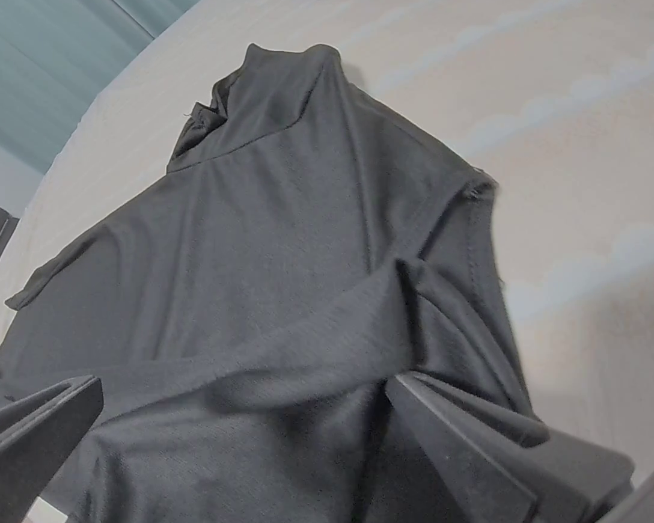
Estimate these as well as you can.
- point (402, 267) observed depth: 12.6 cm.
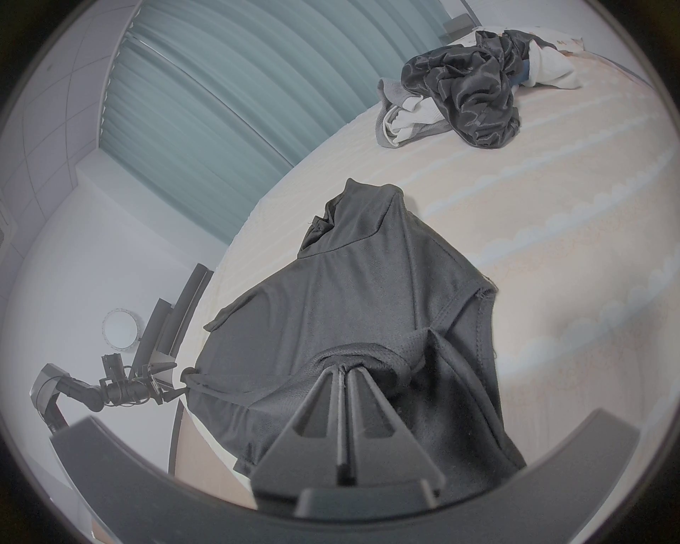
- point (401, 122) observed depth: 26.1 cm.
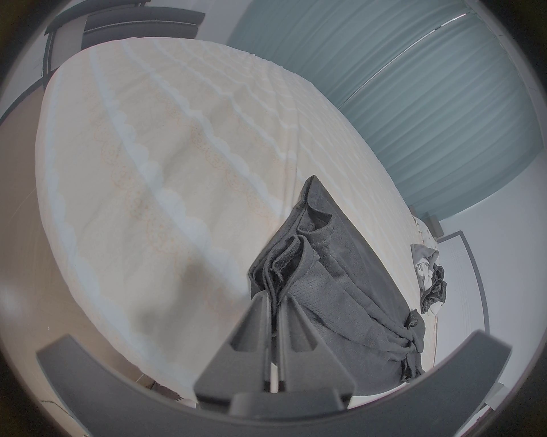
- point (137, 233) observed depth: 7.2 cm.
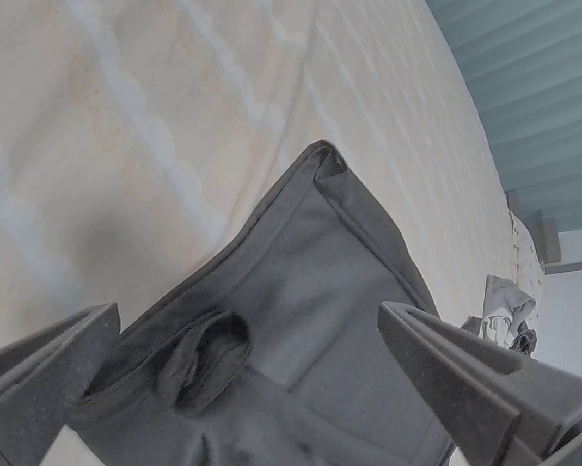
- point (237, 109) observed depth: 16.7 cm.
